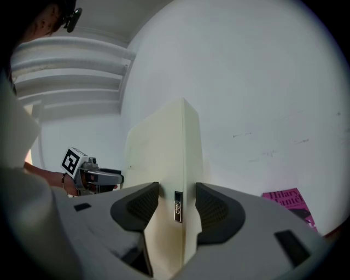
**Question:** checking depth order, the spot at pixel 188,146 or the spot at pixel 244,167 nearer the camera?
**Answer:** the spot at pixel 188,146

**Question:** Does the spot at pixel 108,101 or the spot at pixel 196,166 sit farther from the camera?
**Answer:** the spot at pixel 108,101

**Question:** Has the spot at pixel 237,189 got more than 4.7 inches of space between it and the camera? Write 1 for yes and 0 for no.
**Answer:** 1

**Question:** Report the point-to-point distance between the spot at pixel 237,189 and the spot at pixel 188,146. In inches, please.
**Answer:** about 14.4 inches

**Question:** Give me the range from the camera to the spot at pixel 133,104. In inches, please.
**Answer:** about 25.4 inches

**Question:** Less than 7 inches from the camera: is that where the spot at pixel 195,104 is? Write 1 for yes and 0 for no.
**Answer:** 0

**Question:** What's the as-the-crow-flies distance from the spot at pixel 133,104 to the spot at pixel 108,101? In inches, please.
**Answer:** about 19.0 inches

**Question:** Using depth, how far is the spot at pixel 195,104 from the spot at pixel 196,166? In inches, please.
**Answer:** about 12.0 inches

